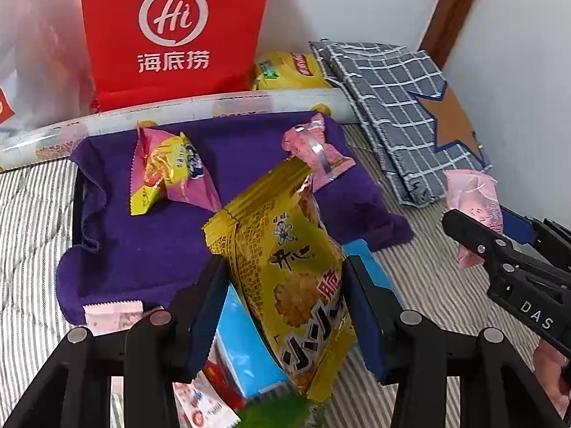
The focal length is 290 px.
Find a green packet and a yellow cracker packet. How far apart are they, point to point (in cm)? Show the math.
Green packet: at (285, 422), depth ≈ 15.9 cm
Yellow cracker packet: at (285, 261), depth ≈ 9.3 cm
Gap in the image plane ≈ 14.3 cm
Depth gap = 15.9 − 9.3 = 6.6 cm
Distance = √(gap in the image plane² + depth gap²) = √(14.3² + 6.6²) = 15.7 cm
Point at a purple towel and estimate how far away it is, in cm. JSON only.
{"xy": [143, 257], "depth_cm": 25.9}
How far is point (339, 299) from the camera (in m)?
0.101
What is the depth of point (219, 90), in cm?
39.4
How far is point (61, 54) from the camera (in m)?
0.278
